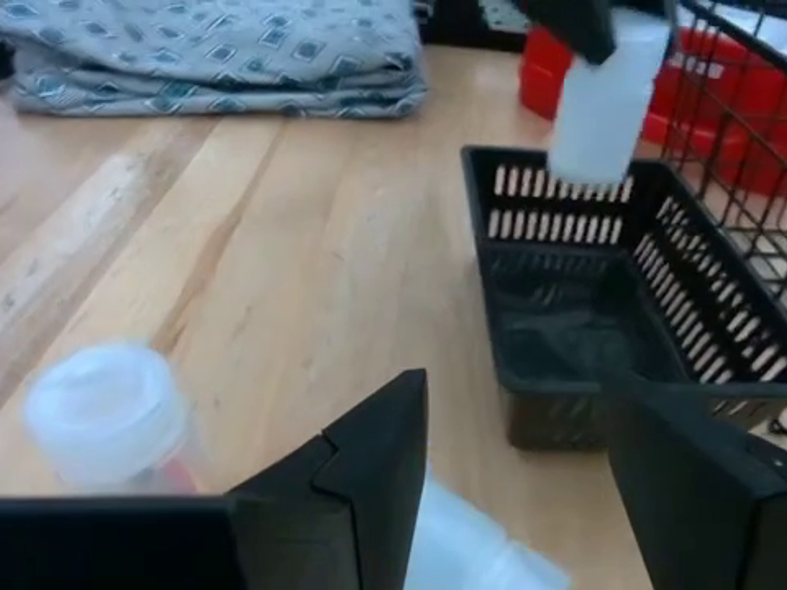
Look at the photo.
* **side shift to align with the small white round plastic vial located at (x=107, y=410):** left 96 mm
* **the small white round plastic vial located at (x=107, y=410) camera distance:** 129 mm
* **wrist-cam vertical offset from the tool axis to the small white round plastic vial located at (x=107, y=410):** down 14 mm
